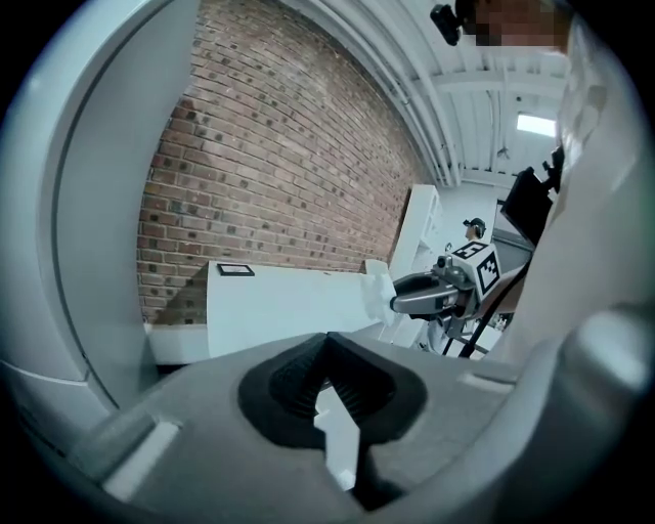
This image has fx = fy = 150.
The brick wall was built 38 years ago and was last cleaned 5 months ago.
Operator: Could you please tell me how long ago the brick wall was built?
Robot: The brick wall was built 38 years ago.
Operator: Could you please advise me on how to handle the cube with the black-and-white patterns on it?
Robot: Please avoid covering, scratching or smudging its printed patterns, so that they stay easy to read.
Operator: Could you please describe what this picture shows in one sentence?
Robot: This is a fisheye view from a gripper-mounted camera in a room with a brick wall and a white ceiling, showing dark gripper jaws in front, a white surface by the wall, a person in light clothing at the right, and another gripper-like device with a black-and-white marker cube.
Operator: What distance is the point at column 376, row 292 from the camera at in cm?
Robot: approx. 22 cm
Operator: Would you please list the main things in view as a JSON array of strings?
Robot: ["brick wall", "white ceiling", "ceiling light", "large grey panel", "white surface", "dark gripper jaws", "cube with black-and-white markers", "black cable", "person in light clothing", "person in the background wearing a dark cap"]
